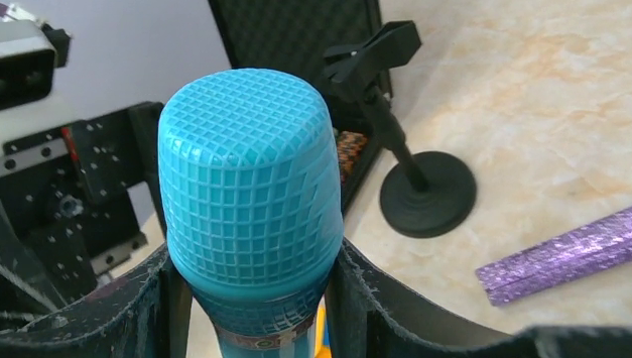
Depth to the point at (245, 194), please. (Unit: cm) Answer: 8.6 cm.
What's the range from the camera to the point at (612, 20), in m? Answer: 0.536 m.
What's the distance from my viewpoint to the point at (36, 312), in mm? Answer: 198 mm.
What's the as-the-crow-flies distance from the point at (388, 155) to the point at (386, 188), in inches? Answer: 2.4 in.
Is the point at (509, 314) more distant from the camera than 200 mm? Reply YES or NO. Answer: YES.
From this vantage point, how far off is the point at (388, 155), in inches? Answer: 22.9 in.
